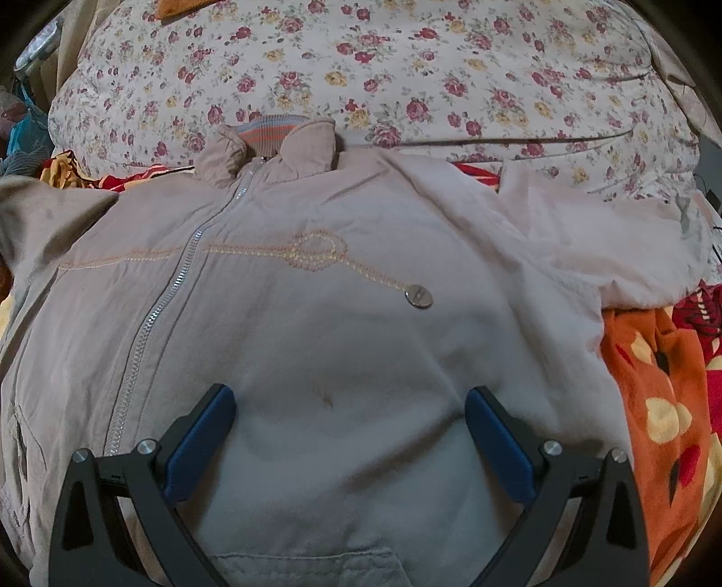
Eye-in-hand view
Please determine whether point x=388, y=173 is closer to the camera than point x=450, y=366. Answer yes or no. No
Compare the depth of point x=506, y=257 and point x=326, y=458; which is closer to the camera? Point x=326, y=458
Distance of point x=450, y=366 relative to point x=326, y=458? Around 0.061 m
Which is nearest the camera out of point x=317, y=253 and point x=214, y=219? Point x=317, y=253
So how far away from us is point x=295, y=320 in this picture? Around 0.121 m
